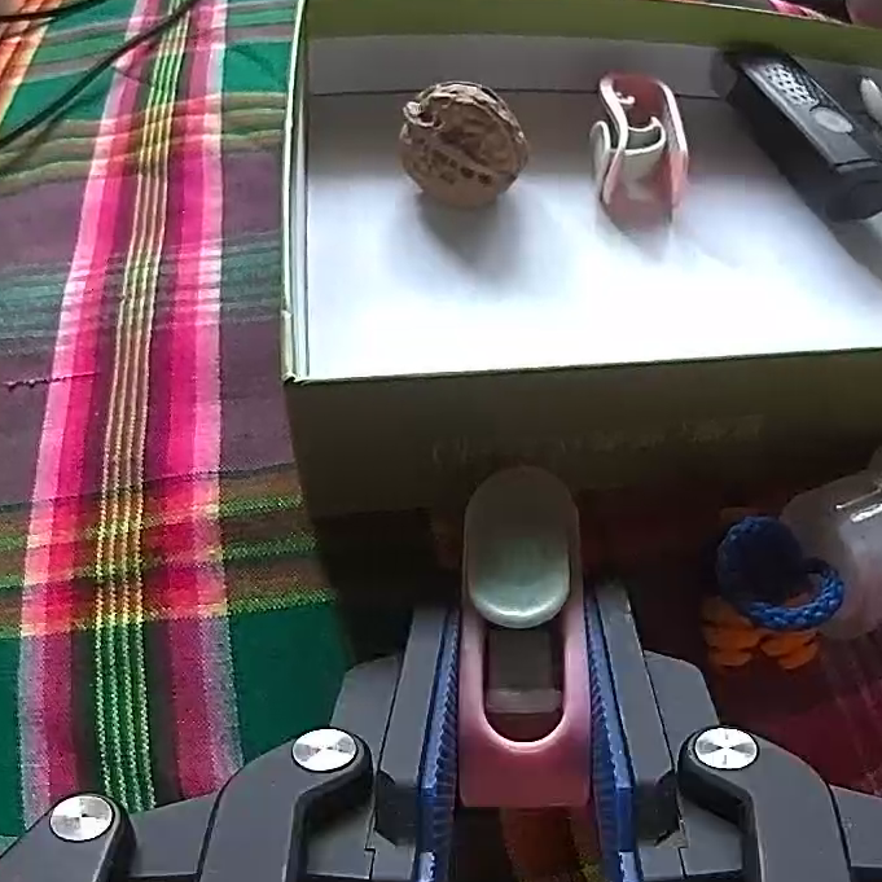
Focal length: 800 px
* **grip width for the walnut at (457, 145):** 1.1 inches
* **nearer of the walnut at (457, 145) and the pink clip at (637, 145):** the walnut
